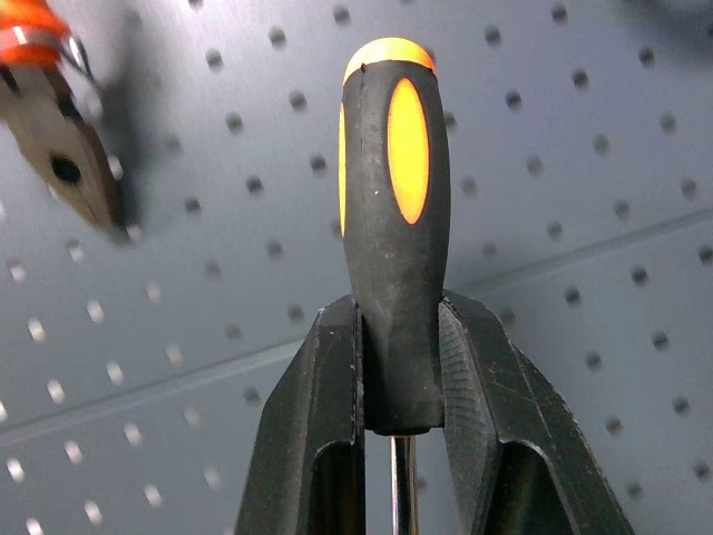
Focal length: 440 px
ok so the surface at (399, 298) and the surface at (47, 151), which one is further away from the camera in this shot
surface at (47, 151)
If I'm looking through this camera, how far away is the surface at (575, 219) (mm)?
181
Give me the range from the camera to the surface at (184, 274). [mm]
188
